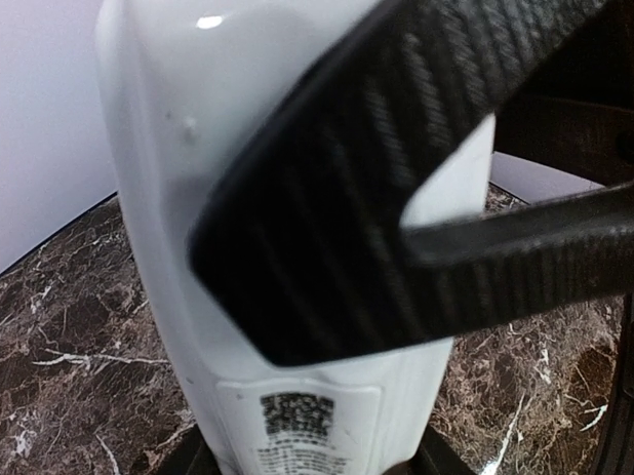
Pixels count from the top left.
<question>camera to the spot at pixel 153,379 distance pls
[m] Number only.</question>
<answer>0.296</answer>
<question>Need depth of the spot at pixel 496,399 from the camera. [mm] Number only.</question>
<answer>296</answer>
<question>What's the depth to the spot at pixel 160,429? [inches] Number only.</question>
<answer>10.4</answer>
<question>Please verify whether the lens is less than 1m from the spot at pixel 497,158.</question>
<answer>yes</answer>
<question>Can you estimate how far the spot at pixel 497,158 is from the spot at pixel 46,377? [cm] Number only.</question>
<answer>74.8</answer>
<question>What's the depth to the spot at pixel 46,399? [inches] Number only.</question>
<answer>10.2</answer>
